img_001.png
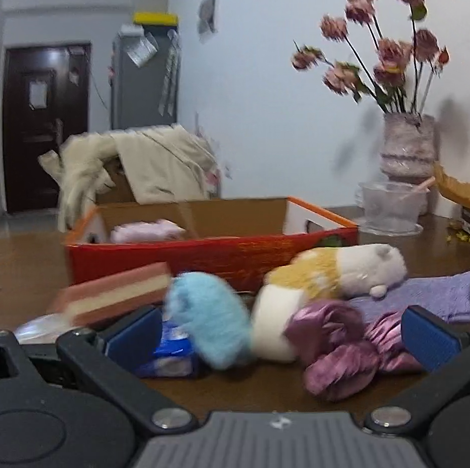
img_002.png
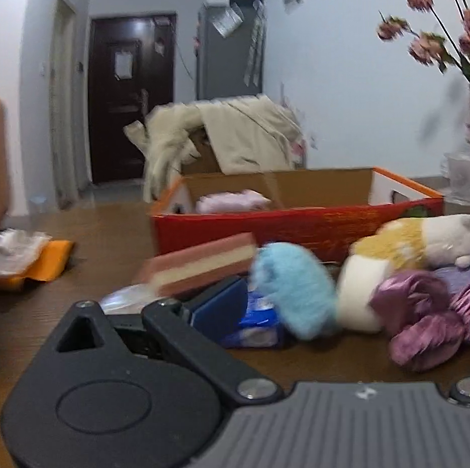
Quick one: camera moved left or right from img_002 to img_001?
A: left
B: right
B
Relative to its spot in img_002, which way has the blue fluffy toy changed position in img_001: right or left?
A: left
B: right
A
